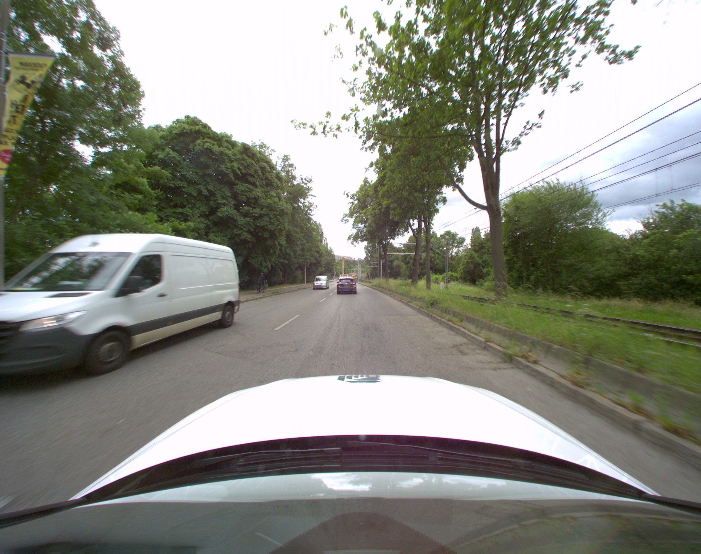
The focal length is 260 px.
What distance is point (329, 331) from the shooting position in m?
7.41

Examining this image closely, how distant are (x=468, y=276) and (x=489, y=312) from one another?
37.9m

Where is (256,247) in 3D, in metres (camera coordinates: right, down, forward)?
(-9.12, -2.56, 24.22)

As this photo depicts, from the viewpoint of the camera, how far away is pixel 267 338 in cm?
640

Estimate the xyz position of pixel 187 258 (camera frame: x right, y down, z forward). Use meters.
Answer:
(-4.19, -0.41, 6.52)

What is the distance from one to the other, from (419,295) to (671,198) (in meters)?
15.0

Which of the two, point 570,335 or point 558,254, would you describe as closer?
point 570,335

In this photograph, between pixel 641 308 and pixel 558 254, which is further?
pixel 558 254

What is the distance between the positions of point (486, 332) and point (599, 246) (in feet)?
70.0

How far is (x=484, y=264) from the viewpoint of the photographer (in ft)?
133

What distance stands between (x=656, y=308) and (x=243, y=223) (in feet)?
89.3

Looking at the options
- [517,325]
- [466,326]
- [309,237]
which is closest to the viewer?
[517,325]

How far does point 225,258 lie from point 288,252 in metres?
25.8

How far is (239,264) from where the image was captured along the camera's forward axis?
9.35m

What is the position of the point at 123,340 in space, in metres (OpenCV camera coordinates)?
(-4.13, 1.13, 4.66)

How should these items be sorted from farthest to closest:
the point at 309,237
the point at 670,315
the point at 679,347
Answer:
the point at 309,237 > the point at 670,315 > the point at 679,347

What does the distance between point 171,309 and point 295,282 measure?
41857 millimetres

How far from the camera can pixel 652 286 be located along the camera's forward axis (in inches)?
620

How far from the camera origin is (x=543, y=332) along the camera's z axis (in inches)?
191

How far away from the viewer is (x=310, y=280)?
59.1m

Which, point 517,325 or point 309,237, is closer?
point 517,325

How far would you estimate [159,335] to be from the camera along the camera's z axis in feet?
17.9

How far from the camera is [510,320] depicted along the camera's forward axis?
559cm
